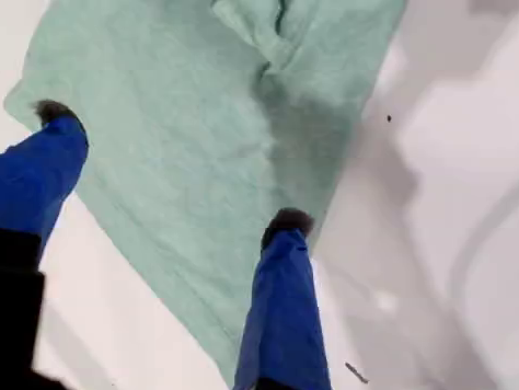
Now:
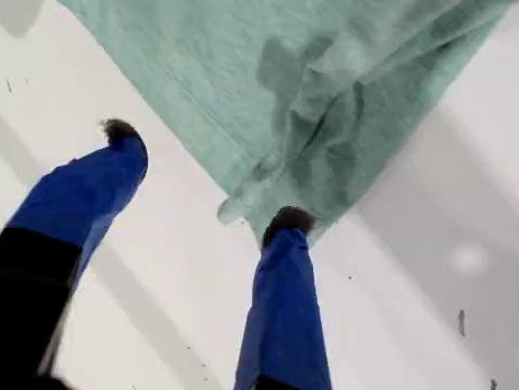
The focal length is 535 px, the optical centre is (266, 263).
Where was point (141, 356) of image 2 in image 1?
[70, 375]
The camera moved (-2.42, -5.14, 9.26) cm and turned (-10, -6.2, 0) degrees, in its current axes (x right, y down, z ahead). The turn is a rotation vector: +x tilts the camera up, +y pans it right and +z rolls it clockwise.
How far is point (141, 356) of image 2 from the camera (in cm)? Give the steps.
In image 1: (70, 375)
Lens distortion: small
Without the rotation = (70, 375) rotated by (10, 6.2, 0) degrees = (137, 278)
Parallax in y = 278 - 356 = -78 px
Pixels from centre = 278 - 263 = 15 px
Depth = (focal length * move down - pixels from centre * move ahead) / parallax = (535 * (-5.14) - 15 * 9.26) / (-78) = (-2749.9 - 138.9) / (-78) = -2888.8 / (-78) = 37.0 cm
